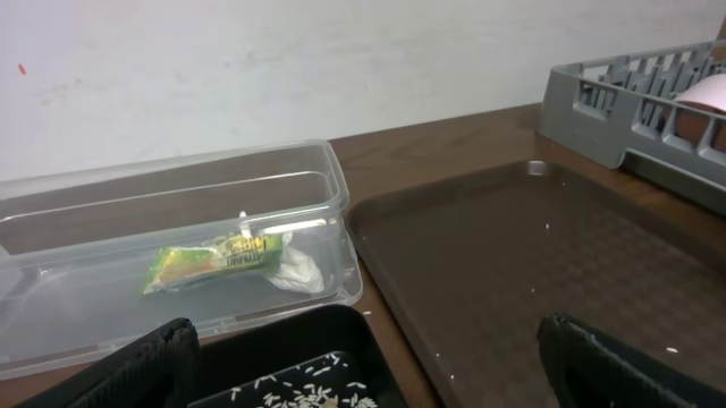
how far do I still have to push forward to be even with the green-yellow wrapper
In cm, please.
That'd be 20.3 cm.
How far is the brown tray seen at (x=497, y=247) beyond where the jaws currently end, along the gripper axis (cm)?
Approx. 23.7 cm.
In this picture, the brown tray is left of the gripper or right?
I'd say right.
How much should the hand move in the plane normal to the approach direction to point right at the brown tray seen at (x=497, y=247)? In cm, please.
Go 13.0 cm to the right and 12.6 cm down.
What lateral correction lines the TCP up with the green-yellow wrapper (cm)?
From here, 16.4 cm to the left.
